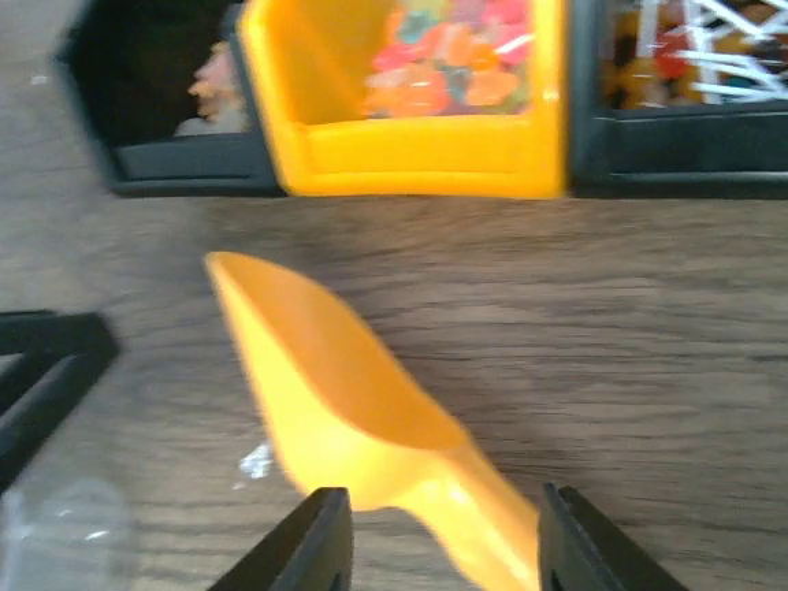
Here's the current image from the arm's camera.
Question: Which way should a virtual pan shift the view, left or right, so that the black bin at x=129, y=58 drifts toward the centre?
Answer: left

Question: If this photo were flipped left-to-right, on which side would the black bin at x=129, y=58 appear, right or left?
Answer: right

